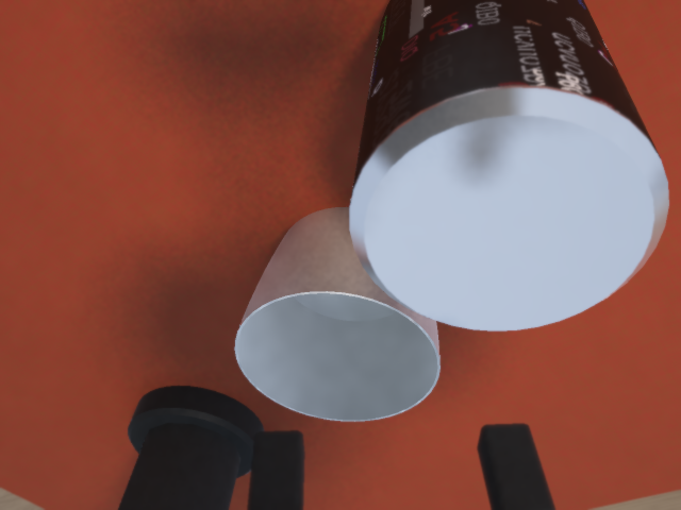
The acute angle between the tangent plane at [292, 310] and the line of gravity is 10°.
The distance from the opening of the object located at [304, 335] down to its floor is 5.7 cm.
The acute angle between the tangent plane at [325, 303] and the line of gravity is 90°.
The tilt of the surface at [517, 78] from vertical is 0°.
